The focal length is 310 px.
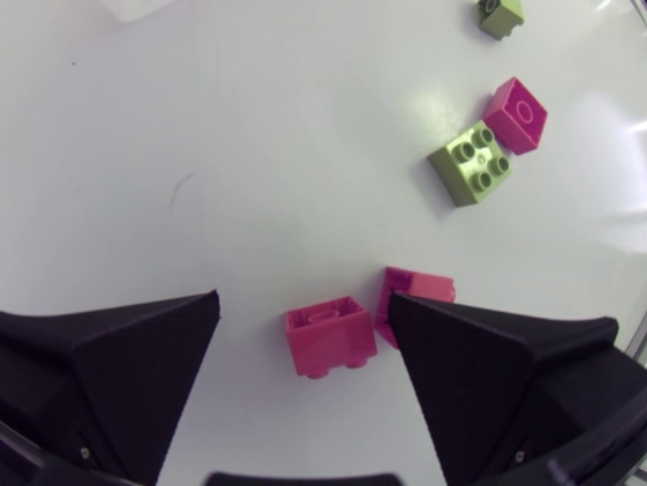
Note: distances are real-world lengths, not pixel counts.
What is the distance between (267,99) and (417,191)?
0.086 metres

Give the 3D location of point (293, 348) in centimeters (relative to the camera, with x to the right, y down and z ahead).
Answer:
(-1.1, 3.9, 10.6)

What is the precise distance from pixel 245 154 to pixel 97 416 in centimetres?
12.1

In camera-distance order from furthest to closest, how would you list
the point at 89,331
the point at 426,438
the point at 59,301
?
the point at 426,438, the point at 59,301, the point at 89,331

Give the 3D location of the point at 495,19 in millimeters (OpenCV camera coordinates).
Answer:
(118, -143, 138)

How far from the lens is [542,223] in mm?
159

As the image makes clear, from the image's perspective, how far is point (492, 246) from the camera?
153 millimetres

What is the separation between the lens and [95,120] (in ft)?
0.398

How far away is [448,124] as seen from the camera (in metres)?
0.148

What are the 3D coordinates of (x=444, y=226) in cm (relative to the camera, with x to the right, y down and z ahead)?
(6.2, -0.8, 14.8)

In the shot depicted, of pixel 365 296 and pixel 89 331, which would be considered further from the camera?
pixel 365 296

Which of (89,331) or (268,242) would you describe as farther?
(268,242)

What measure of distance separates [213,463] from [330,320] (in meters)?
0.119

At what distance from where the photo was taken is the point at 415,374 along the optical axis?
0.089 meters

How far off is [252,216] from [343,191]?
0.043 metres

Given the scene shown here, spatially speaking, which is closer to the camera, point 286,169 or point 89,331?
point 89,331

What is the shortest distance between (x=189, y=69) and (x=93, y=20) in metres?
0.098

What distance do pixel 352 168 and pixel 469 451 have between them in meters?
0.123

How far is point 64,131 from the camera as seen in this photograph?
4.64 inches

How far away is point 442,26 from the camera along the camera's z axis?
14.9 centimetres

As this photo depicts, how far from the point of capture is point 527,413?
1.59 inches

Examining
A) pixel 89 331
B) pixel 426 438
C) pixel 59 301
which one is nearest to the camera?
pixel 89 331

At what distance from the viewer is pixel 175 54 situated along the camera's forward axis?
127 mm
